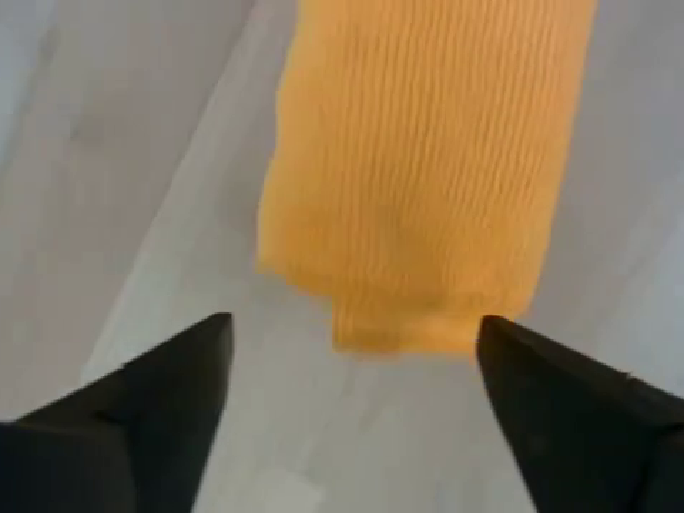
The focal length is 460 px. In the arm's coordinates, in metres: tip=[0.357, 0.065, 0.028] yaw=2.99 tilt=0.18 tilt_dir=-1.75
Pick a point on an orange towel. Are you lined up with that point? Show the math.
Orange towel: at (428, 97)
Spot straight below the gripper: (353, 333)
Gap right in the image ≈ 0.014 m
Gap up in the image ≈ 0.055 m
Image right, in the arm's axes = (cos(yaw), sin(yaw)) = (cos(2.99), sin(2.99)) = (-0.989, 0.151)
Image up, in the arm's axes = (-sin(yaw), cos(yaw)) = (-0.151, -0.989)
Move = gap right · image right + gap up · image up = 0.014 · (-0.989, 0.151) + 0.055 · (-0.151, -0.989) = (-0.022, -0.052) m
Target = tip + move = (0.357, 0.065) + (-0.022, -0.052) = (0.335, 0.013) m
Distance to move = √((-0.022)² + (-0.052)²) = 0.056 m
Lined up (within 0.02 m)? 0.056 ≥ 0.02, so no
